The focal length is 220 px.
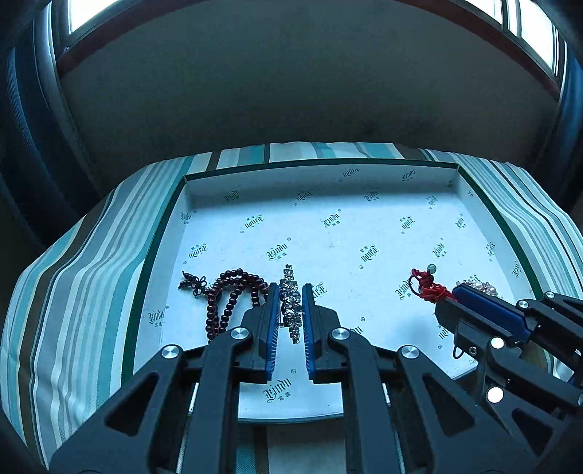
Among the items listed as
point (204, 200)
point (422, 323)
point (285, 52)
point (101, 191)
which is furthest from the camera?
point (101, 191)

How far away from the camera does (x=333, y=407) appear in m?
0.108

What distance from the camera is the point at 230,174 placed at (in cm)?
22.2

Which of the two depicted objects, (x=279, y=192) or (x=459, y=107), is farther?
(x=459, y=107)

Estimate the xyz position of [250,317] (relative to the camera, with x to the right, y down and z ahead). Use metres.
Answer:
(-0.018, 0.037, 0.097)

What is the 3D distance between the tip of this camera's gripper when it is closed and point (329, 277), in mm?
51

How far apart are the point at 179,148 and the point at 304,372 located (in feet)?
2.117

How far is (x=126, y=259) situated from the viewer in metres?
0.203

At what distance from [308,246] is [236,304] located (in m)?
0.078

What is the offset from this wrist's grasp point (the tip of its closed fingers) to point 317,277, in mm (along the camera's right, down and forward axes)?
(21, -3, 42)

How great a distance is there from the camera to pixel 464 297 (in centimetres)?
9.8

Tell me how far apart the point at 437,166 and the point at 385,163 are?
75 millimetres

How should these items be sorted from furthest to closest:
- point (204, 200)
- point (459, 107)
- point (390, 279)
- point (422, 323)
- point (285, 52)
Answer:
point (459, 107)
point (285, 52)
point (204, 200)
point (390, 279)
point (422, 323)

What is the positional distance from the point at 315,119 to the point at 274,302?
21.92 inches

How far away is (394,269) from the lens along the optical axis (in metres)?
0.172

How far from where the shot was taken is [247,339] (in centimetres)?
7.8

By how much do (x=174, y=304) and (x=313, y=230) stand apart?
0.138m

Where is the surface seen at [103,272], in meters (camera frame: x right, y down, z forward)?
(-0.210, 0.041, 0.183)

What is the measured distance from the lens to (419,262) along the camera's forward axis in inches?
6.88

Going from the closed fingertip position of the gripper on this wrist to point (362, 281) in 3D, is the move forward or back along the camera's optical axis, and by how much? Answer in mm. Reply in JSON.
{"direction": "forward", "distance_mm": 37}

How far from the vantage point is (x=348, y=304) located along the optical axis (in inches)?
6.15

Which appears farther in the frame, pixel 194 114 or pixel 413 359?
pixel 194 114

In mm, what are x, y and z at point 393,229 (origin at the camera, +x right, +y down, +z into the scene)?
(98, -7, 200)

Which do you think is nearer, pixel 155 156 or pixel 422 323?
pixel 422 323

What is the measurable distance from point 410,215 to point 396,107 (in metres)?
0.484

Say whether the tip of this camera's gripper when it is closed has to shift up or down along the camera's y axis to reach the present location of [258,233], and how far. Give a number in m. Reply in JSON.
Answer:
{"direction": "up", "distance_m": 0.037}

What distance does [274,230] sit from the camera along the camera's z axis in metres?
0.206
